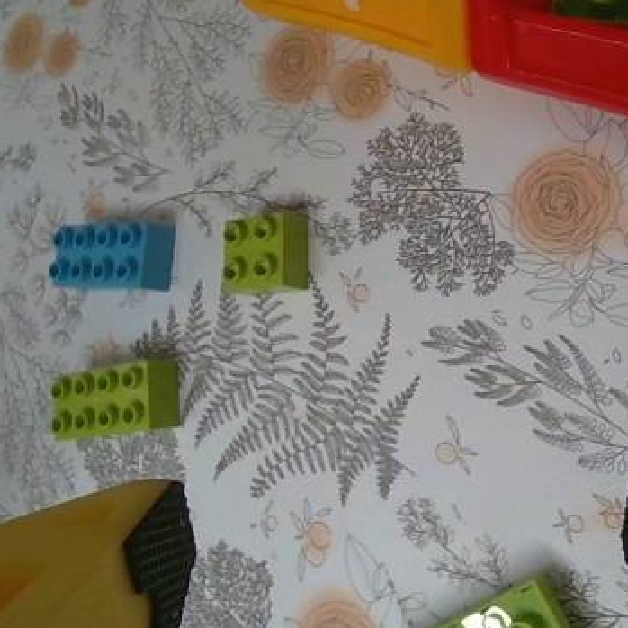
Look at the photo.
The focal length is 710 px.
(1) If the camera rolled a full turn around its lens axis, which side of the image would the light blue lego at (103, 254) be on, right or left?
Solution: left
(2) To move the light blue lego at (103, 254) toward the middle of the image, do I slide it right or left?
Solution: right
